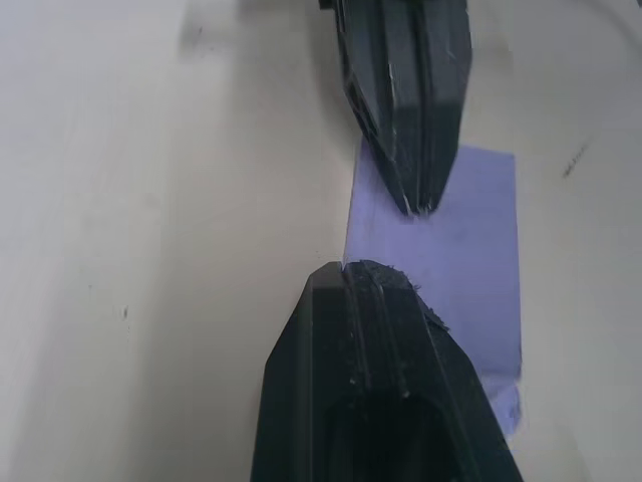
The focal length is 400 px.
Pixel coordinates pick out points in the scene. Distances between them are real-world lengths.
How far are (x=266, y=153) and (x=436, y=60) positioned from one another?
0.175 ft

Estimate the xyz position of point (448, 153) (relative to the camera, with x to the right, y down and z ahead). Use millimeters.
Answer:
(32, -22, 99)

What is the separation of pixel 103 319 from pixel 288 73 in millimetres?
92

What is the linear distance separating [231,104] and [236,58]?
0.065 feet

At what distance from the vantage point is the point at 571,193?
113 mm

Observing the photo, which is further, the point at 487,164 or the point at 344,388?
the point at 487,164

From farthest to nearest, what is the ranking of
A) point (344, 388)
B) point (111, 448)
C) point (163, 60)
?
1. point (163, 60)
2. point (111, 448)
3. point (344, 388)

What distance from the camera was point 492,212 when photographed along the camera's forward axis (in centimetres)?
10.8

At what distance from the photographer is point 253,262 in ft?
0.344

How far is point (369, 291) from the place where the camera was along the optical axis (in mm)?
70

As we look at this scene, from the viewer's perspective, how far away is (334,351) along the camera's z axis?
0.061 metres

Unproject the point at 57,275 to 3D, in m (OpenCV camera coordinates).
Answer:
(-0.070, 0.009, 0.103)

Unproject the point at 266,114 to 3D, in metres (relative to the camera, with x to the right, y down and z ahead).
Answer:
(-0.017, -0.039, 0.124)

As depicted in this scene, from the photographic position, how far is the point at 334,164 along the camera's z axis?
0.380ft

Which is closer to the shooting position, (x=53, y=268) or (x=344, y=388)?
(x=344, y=388)

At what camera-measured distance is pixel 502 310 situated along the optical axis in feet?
0.317

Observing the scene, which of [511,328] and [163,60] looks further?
[163,60]

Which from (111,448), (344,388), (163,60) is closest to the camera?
(344,388)

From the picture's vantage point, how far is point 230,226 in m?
0.109

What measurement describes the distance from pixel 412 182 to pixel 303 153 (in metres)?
0.035

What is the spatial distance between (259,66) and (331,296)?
95 millimetres

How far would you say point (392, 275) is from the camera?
0.253ft

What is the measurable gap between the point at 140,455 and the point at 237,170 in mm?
76
